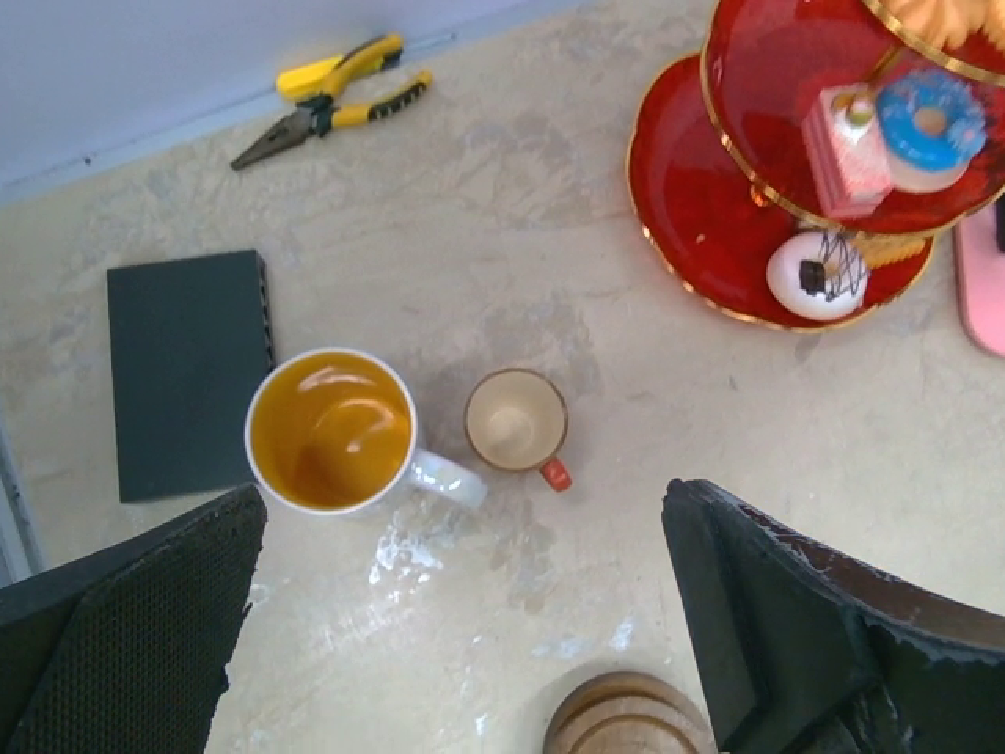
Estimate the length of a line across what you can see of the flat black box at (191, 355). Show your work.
Real span ≈ 15.8 cm
Edges: (186, 260), (200, 492)
Span in the image = √((200 - 186)² + (492 - 260)²) = 232 px
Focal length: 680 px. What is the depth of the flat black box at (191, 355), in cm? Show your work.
Depth = focal length · real span / span in the image = 680 · 15.8 / 232 = 46.3 cm
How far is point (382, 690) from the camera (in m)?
0.433
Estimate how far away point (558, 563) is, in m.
0.457
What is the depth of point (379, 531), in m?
0.453
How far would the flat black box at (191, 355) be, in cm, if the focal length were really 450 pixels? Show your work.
Depth = focal length · real span / span in the image = 450 · 15.8 / 232 = 30.6 cm
